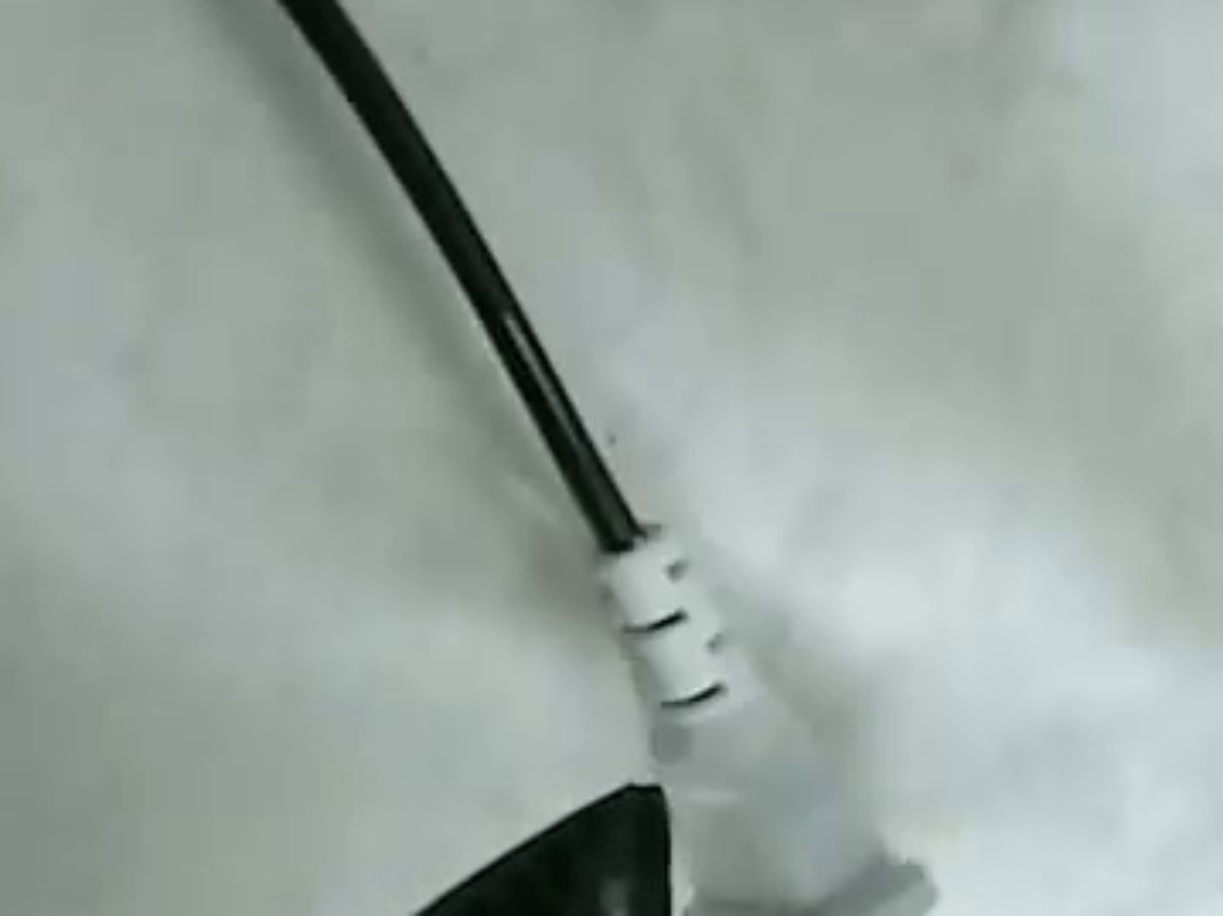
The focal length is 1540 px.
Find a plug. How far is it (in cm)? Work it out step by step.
Pixel: (805, 900)
Opposite edges: (692, 883), (839, 772)
Size in the image = √((839 - 692)² + (883 - 772)²) = 184 px
True size ≈ 1.7 cm
Distance from the camera = focal length · true size / size in the image = 1540 · 1.7 / 184 = 14.2 cm
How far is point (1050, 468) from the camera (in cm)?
12.8
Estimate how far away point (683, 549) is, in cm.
13.2
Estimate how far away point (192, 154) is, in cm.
12.0
